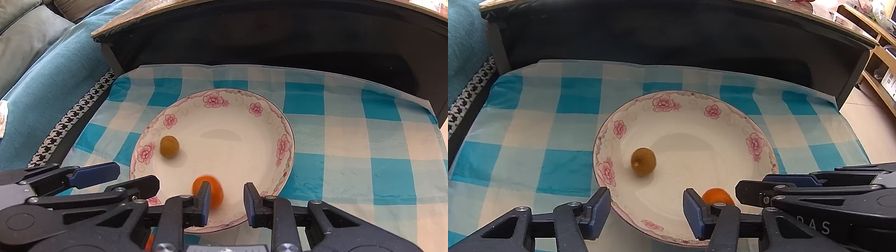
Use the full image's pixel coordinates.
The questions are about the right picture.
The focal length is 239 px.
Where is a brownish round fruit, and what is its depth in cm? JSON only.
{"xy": [643, 162], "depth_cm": 22.8}
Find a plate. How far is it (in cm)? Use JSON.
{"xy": [755, 142], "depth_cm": 25.0}
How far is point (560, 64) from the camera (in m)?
0.294
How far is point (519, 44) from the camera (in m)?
0.267
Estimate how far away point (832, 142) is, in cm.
28.1
